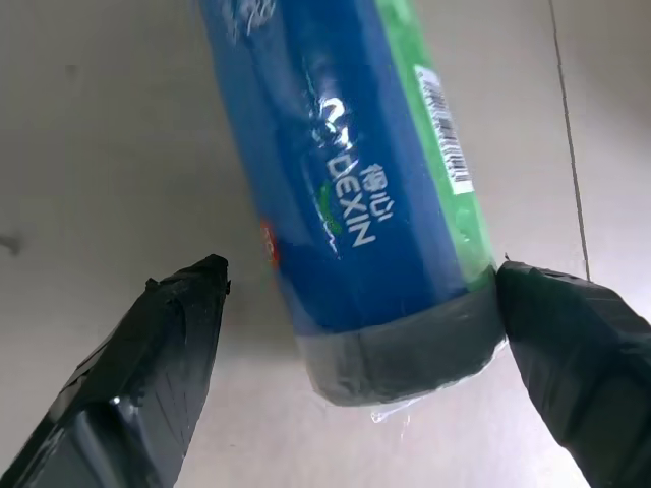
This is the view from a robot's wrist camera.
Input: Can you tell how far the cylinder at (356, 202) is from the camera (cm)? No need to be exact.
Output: Roughly 8 cm.
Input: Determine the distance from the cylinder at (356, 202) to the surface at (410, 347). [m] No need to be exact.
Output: Roughly 0.03 m.
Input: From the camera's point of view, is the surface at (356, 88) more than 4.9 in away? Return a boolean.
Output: False
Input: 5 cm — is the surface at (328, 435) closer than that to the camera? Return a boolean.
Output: False
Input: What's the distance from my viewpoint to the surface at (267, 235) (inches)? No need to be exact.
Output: Roughly 4 in.
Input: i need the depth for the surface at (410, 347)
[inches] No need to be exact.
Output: Roughly 3 in.
